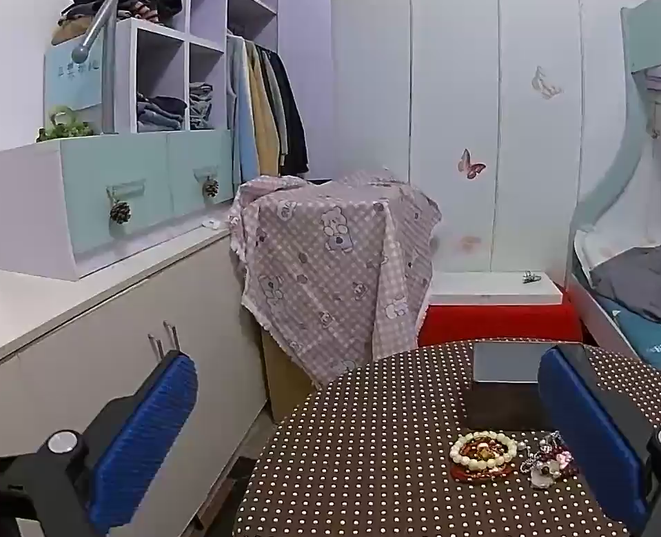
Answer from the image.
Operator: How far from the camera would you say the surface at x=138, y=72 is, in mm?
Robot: 1096mm
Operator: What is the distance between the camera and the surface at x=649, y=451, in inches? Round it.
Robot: 2in
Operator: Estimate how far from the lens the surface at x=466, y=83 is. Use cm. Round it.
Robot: 165cm
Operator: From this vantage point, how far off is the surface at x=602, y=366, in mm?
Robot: 503mm
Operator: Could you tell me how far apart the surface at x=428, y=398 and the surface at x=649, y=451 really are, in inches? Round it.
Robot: 18in
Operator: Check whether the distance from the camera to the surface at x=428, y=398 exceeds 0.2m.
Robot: Yes
